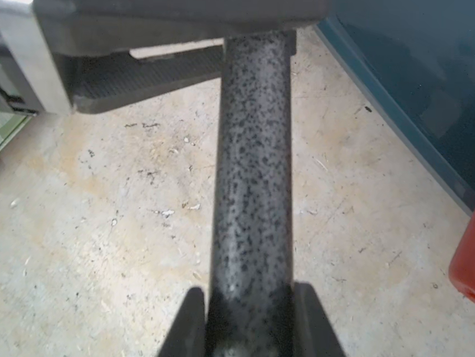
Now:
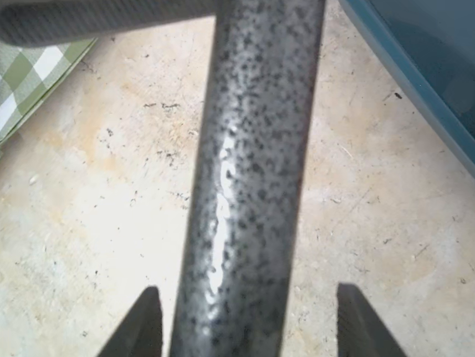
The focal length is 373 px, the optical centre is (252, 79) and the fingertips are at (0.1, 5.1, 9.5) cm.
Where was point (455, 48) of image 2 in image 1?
[420, 62]
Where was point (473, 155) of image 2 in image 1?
[435, 163]
